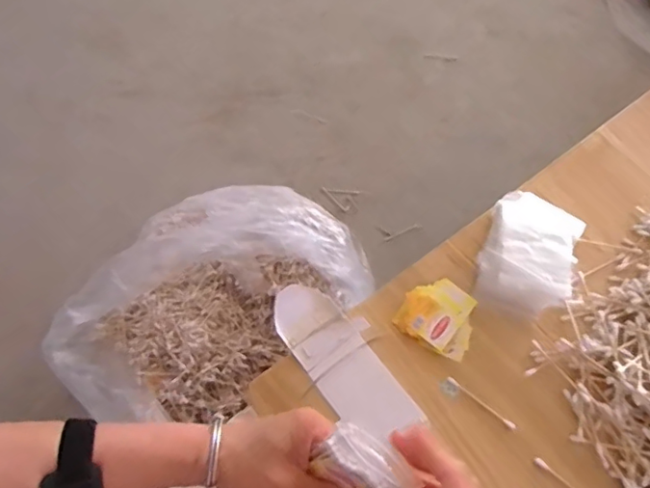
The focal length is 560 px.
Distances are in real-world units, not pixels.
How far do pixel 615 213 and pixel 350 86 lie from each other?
806mm

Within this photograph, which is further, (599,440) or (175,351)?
(175,351)

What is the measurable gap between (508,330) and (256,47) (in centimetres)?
98.2

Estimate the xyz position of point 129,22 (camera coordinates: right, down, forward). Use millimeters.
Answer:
(-453, -511, 1268)

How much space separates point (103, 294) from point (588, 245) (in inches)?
27.41

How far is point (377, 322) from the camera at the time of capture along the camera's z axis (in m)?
0.526

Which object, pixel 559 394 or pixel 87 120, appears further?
pixel 87 120

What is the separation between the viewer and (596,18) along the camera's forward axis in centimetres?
132.6

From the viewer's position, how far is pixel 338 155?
119.2 centimetres

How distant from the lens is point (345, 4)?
153.3cm

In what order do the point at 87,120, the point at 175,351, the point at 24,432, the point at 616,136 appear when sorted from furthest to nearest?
the point at 87,120, the point at 175,351, the point at 616,136, the point at 24,432

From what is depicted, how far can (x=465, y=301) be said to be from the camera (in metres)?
0.534

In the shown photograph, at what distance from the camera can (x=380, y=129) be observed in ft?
4.008

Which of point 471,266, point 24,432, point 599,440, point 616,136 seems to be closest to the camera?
point 24,432

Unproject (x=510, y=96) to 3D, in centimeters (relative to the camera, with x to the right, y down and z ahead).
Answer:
(41.5, -32.8, 126.2)

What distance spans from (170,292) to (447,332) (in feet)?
1.727

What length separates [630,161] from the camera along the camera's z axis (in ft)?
2.031

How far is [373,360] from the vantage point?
511 millimetres

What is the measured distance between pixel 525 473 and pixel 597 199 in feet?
0.957

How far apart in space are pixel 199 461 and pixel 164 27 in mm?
1152

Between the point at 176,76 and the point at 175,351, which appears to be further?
the point at 176,76

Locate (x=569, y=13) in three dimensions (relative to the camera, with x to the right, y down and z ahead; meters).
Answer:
(0.586, -0.551, 1.358)

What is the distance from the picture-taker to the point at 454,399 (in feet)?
1.653
